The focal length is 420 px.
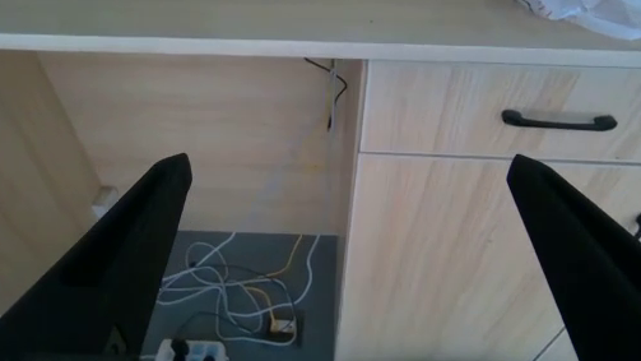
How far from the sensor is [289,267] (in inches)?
50.96

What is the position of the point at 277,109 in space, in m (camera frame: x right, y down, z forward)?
(-0.102, -0.172, 1.023)

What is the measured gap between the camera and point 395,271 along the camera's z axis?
2.304ft

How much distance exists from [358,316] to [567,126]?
0.522 metres

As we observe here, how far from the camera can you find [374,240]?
2.109 ft

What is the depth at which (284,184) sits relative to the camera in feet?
3.975

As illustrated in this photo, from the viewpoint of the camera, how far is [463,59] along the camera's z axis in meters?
0.417

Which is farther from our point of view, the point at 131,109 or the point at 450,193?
the point at 131,109

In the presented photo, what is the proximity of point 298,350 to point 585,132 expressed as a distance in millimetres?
913

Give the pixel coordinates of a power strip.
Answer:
(190, 357)

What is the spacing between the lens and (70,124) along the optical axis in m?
1.054

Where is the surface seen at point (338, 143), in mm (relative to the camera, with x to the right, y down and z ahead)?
(50, -95, 1098)

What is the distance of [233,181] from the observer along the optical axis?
3.976 ft

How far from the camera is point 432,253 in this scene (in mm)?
665

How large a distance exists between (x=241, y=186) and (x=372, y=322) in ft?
1.885

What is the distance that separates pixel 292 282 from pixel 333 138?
0.466 metres

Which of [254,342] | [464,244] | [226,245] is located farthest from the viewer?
[226,245]

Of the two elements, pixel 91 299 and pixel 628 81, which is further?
pixel 628 81
